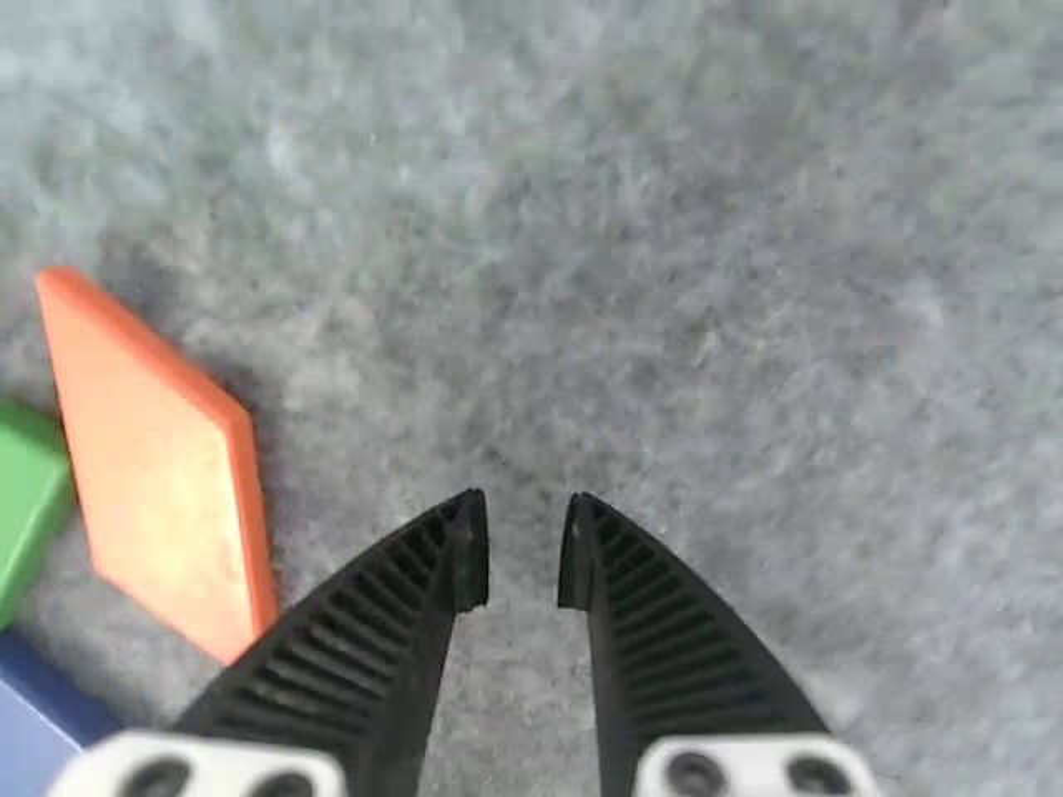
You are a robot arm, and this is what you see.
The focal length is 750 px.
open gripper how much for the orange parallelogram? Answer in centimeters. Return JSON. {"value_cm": 2.7}
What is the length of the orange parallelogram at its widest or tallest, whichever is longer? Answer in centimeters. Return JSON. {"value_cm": 5.4}
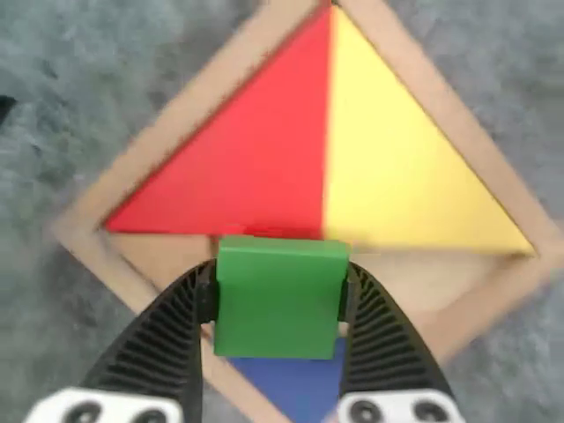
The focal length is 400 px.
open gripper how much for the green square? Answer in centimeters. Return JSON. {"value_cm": 3.4}
